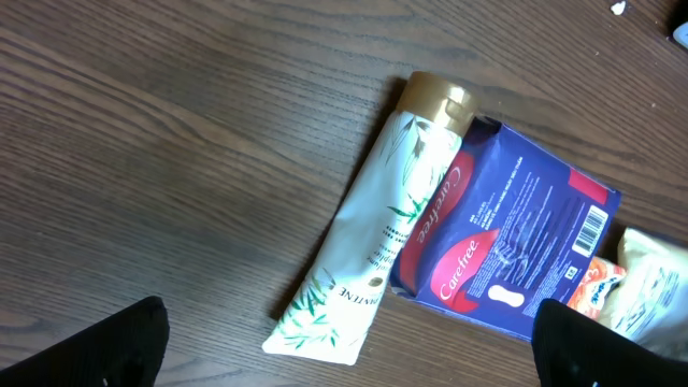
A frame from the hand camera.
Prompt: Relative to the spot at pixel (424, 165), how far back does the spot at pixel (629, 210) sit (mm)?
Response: 104 mm

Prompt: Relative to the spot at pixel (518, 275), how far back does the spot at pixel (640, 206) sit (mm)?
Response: 84 mm

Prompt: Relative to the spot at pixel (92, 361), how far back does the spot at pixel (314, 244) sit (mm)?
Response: 185 mm

